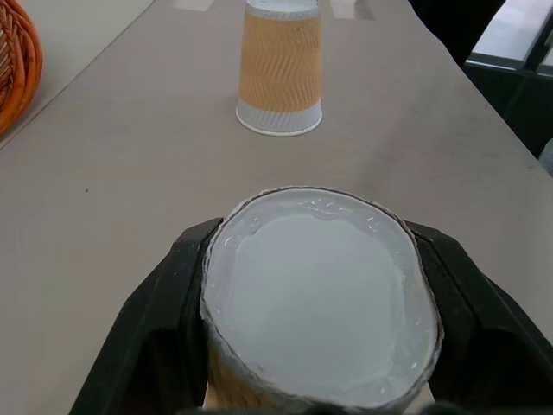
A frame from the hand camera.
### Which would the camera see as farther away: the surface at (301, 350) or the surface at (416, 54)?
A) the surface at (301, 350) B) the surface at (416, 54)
B) the surface at (416, 54)

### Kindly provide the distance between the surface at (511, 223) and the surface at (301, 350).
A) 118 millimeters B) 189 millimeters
B) 189 millimeters

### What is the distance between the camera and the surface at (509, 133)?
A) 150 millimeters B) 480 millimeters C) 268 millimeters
C) 268 millimeters

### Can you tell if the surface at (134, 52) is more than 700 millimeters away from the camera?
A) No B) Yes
A) No

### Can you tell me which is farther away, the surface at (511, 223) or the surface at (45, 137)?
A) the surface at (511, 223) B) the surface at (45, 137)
B) the surface at (45, 137)

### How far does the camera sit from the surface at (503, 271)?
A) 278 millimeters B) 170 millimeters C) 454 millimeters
B) 170 millimeters

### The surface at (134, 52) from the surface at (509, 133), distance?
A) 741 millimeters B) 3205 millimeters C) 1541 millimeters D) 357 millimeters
D) 357 millimeters

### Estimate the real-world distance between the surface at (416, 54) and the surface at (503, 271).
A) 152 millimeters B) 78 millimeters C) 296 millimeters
C) 296 millimeters

